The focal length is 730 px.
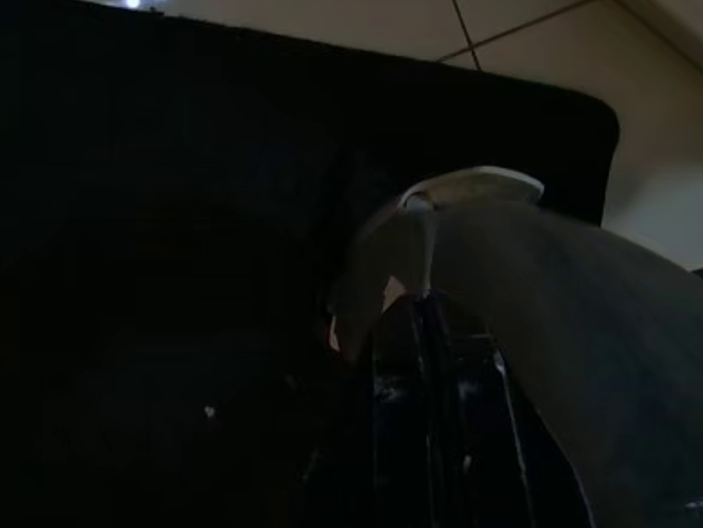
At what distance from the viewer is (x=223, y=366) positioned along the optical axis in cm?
61.8

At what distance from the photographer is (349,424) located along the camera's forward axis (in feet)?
0.270

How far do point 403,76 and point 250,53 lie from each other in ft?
0.444

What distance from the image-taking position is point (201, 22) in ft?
1.913

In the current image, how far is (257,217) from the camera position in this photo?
61.3 centimetres

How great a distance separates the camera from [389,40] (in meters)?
0.626

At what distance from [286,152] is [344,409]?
54.3cm

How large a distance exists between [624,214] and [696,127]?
0.408ft

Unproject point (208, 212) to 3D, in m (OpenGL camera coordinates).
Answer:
(-0.119, 0.043, -0.604)

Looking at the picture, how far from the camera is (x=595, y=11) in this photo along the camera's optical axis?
68.7 cm

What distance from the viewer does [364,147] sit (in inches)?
24.86

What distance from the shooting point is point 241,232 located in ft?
2.001

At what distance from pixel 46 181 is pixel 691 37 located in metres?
0.591

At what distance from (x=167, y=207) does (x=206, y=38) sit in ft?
0.463

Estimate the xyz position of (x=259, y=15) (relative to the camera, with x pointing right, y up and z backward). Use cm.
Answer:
(-7.7, 20.9, -60.0)

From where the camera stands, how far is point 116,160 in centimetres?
58.0

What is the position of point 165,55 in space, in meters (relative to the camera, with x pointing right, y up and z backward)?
(-0.150, 0.169, -0.578)

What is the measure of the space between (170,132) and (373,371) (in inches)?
21.03
